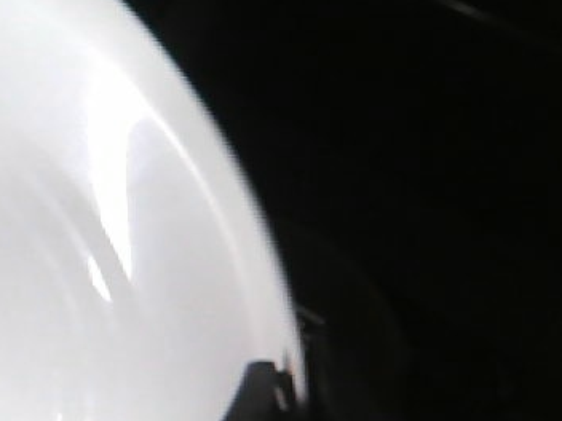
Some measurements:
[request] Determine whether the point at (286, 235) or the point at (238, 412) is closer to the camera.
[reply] point at (238, 412)
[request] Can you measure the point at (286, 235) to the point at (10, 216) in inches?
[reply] 5.3
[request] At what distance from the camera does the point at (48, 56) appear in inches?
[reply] 5.2
